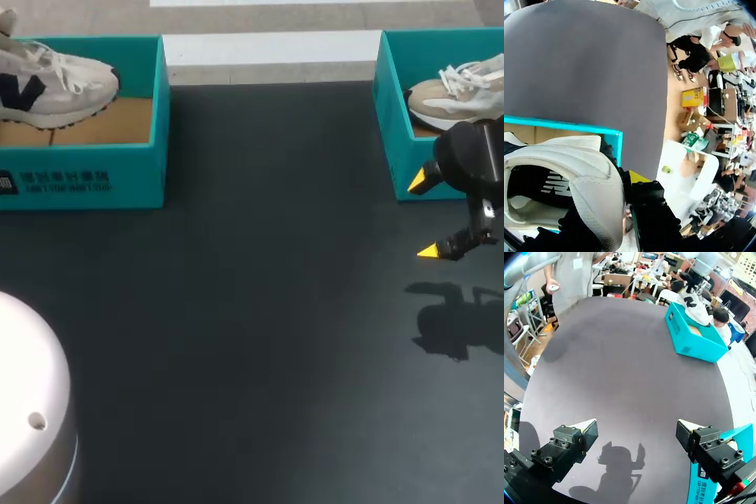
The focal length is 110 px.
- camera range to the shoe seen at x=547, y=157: 60 millimeters
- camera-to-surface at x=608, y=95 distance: 328 millimeters
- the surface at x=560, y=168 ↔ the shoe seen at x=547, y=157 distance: 14 millimeters
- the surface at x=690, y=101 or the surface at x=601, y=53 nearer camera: the surface at x=601, y=53
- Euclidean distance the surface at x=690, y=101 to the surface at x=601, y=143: 1603 millimeters
